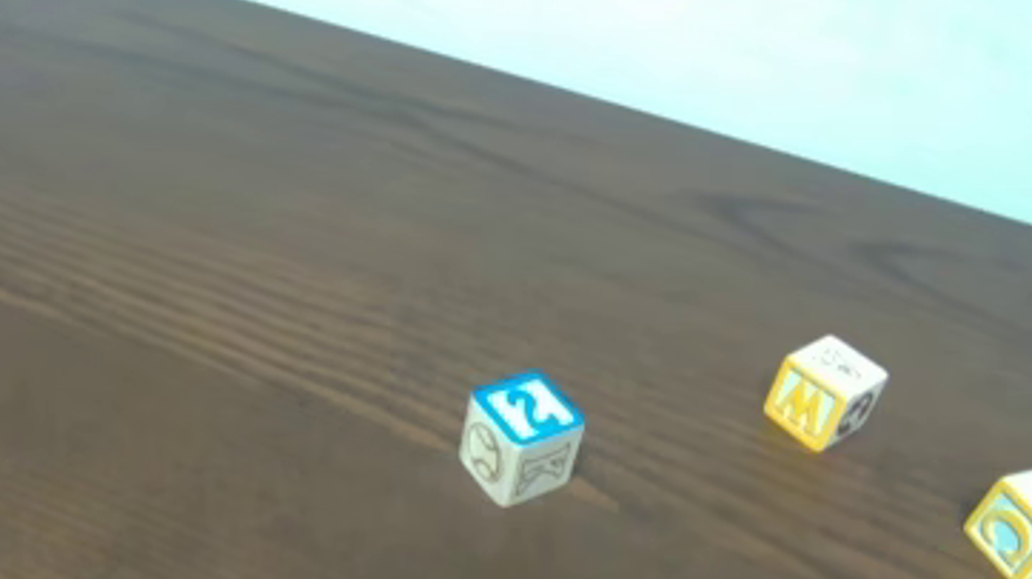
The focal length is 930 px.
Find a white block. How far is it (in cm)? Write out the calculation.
Pixel: (828, 386)
Endpoints: (795, 434), (852, 349)
Apparent span = √((852 - 795)² + (434 - 349)²) = 102 px
Actual span ≈ 4.0 cm
Distance from the camera = focal length × actual span / apparent span = 930 × 4.0 / 102 = 36.5 cm
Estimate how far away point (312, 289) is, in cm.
39.2
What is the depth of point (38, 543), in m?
0.276
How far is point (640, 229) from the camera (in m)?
0.475
